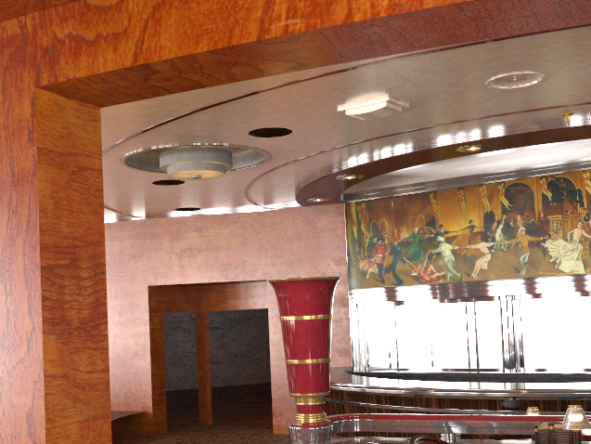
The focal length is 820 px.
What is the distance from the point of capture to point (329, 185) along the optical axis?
10918 mm

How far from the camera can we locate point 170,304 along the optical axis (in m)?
13.8

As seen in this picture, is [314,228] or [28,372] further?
[314,228]

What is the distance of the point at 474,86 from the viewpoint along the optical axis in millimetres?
6743

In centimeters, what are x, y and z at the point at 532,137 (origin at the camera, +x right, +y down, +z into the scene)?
(239, -85, 848)

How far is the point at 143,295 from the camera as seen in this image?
1344 cm

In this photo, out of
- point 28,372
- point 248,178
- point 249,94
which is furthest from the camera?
point 248,178

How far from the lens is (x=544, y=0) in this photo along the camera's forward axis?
1.76 metres

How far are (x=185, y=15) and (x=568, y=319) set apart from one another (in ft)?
32.3

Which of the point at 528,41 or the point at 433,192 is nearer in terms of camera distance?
the point at 528,41

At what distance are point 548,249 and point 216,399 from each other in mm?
10651

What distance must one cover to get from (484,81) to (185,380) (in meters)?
17.7

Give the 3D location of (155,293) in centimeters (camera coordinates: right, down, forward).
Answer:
(-233, 118, 1355)

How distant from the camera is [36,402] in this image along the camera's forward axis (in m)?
2.09

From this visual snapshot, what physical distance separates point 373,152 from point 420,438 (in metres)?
5.53

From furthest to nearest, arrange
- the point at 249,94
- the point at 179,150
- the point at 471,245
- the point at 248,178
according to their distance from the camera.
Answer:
the point at 471,245, the point at 248,178, the point at 179,150, the point at 249,94

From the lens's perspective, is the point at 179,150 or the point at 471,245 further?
the point at 471,245

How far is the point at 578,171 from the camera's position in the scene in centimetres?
1075

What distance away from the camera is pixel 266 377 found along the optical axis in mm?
23959

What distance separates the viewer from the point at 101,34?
6.86 feet

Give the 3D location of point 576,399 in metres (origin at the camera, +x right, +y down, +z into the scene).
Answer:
(2.66, 1.68, 7.78)

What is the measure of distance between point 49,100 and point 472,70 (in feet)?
15.1

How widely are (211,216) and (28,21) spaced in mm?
11225
